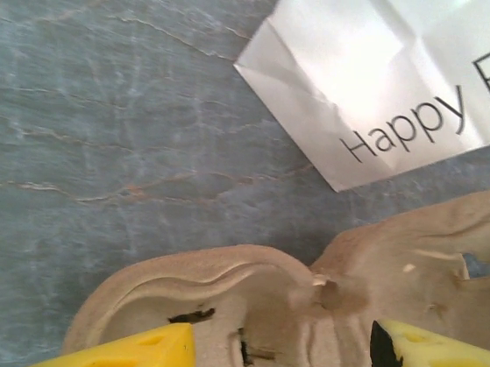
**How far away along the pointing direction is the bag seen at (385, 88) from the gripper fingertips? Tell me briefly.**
The approach depth from the fingertips to the bag seen at (385, 88) is about 104 mm.

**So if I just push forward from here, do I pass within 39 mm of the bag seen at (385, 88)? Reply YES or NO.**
NO

